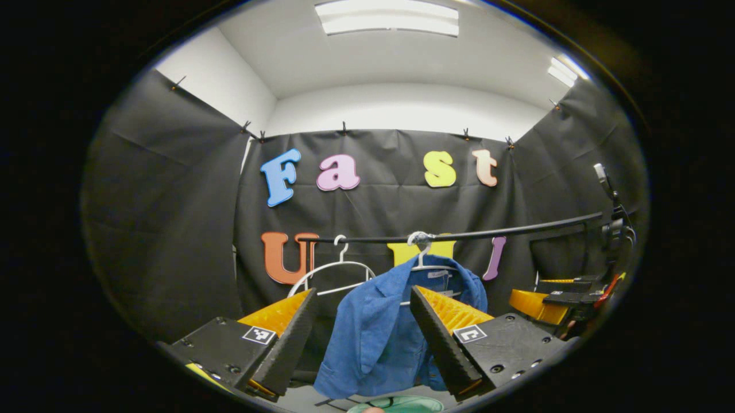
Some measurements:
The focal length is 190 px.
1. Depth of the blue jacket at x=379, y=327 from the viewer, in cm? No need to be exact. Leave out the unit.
28
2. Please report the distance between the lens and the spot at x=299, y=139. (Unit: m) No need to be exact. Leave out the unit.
0.99
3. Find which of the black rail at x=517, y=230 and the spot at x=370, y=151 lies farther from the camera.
spot at x=370, y=151
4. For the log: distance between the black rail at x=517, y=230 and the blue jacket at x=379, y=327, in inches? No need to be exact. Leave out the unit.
13
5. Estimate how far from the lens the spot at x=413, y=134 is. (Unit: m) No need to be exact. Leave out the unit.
0.97
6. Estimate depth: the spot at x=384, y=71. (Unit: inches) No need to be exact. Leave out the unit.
63
